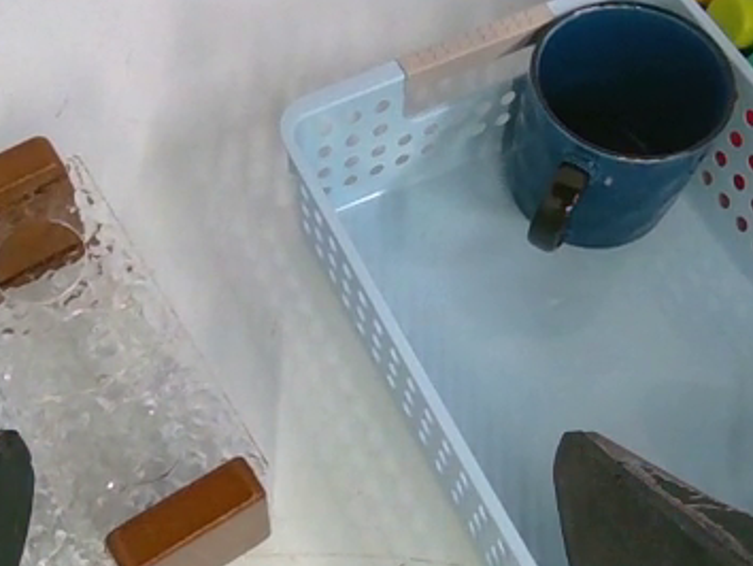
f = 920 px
Input: Determine the length of the dark blue mug. (in centimetres) Digits only.
Output: 11.4
Input: is the dark blue mug thinner than 5.6 centimeters across
Output: no
Input: Measure the straight-line distance from the dark blue mug at 628,92 to the brown block at 203,524. (in centimetres) Digits only.
Output: 30.1
